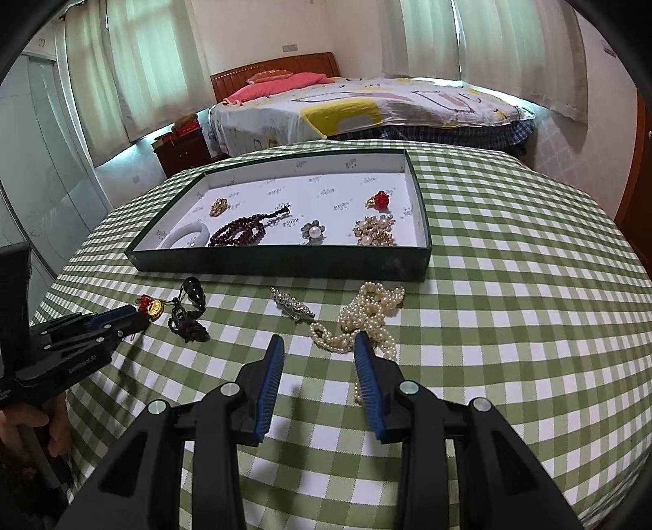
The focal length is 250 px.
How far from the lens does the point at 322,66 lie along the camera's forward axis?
200.2 centimetres

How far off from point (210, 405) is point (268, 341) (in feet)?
0.335

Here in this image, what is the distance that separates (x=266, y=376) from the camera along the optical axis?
0.288ft

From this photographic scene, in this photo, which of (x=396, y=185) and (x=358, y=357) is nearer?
(x=358, y=357)

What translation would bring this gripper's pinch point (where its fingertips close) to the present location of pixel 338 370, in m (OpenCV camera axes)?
(0.012, 0.019, 0.018)

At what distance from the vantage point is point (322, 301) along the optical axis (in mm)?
187

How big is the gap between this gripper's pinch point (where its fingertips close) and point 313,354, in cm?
3.1

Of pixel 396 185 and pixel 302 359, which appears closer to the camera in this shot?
pixel 302 359

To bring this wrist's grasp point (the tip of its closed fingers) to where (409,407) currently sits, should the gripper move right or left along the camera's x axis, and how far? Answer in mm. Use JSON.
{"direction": "right", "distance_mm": 28}

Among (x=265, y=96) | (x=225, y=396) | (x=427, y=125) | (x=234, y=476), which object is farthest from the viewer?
(x=265, y=96)

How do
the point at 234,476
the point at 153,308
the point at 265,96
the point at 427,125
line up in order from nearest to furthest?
the point at 234,476, the point at 153,308, the point at 427,125, the point at 265,96

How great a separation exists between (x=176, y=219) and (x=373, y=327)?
326 mm

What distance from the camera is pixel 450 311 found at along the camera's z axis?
15.9 cm

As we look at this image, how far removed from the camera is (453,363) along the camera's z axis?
133mm

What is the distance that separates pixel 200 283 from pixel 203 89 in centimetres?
244.2

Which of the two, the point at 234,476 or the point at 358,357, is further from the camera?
the point at 358,357

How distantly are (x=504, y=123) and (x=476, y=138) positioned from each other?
0.282 meters

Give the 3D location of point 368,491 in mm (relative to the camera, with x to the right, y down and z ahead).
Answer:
(26, 109, 92)

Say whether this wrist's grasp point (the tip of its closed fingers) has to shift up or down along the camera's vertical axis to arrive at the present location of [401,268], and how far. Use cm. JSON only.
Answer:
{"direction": "up", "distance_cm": 4.5}

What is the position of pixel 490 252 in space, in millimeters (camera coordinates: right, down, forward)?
(159, -25, 189)

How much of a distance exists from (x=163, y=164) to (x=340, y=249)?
7.414 feet

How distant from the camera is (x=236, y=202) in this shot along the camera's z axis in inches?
12.98

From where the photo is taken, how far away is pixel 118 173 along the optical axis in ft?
5.665

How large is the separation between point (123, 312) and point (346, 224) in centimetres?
23.9

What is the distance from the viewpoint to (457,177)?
0.295m

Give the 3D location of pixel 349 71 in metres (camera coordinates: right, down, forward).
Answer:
(0.335, -2.235, 1.963)

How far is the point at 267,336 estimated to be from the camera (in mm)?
173
